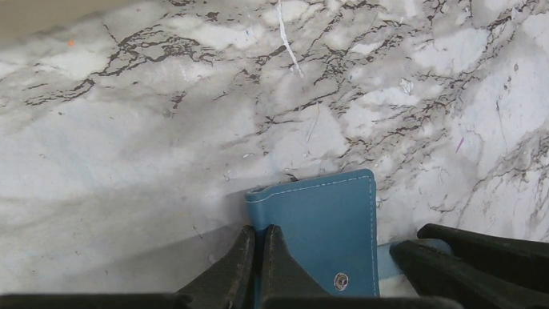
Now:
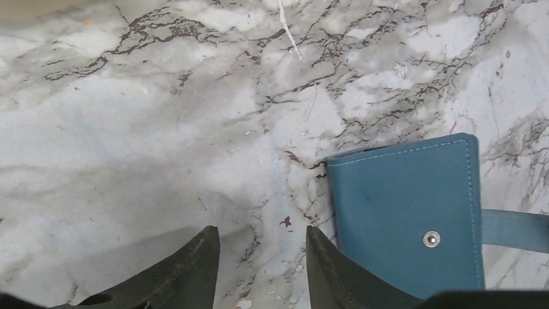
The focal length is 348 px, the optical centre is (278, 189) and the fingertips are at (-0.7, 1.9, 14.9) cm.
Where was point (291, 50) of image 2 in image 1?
[292, 68]
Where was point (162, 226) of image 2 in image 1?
[153, 256]
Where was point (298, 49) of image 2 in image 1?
[299, 66]
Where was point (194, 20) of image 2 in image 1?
[188, 38]
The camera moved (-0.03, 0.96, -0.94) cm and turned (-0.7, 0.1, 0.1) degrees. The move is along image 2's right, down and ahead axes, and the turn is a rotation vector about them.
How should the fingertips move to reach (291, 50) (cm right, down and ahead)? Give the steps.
In image 1: (292, 68)
Lens distortion: small
With the camera's turn undone = (292, 68) rotated by (0.7, -0.1, -0.1) degrees = (291, 63)
Shift in y = 63 - 50 = 13 px
Pixels from centre = 63 - 189 = -126 px
Depth = (focal length * move down - pixels from centre * move ahead) / shift = (348 * 0.96 - (-126) * (-0.94)) / 13 = (334.08 - 118.44) / 13 = 215.64 / 13 = 16.6 cm
Right of the camera = (x - centre x) * depth / focal length = (291 - 278) * 16.6 / 348 = 0.6 cm
Down from the camera = (y - centre y) * depth / focal length = (50 - 189) * 16.6 / 348 = -6.6 cm
From the fingertips = (right, down, depth) - fingertips = (0.6, -6.6, 16.6) - (-0.7, 1.9, 14.9) = (1.3, -8.5, 1.7) cm
If I closed now, would that point be between the fingertips? no
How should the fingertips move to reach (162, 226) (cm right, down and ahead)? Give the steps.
In image 1: (153, 256)
Lens distortion: small
With the camera's turn undone = (153, 256) rotated by (0.7, -0.1, -0.1) degrees = (153, 252)
Shift in y = 252 - 226 = 26 px
Pixels from centre = 252 - 189 = 63 px
Depth = (focal length * move down - pixels from centre * move ahead) / shift = (348 * 0.96 - 63 * (-0.94)) / 26 = (334.08 - (-59.22)) / 26 = 393.3 / 26 = 15.1 cm
Right of the camera = (x - centre x) * depth / focal length = (162 - 278) * 15.1 / 348 = -5.0 cm
Down from the camera = (y - centre y) * depth / focal length = (226 - 189) * 15.1 / 348 = 1.6 cm
From the fingertips = (right, down, depth) - fingertips = (-5.0, 1.6, 15.1) - (-0.7, 1.9, 14.9) = (-4.3, -0.3, 0.2) cm
If I closed now, would that point be between the fingertips? maybe
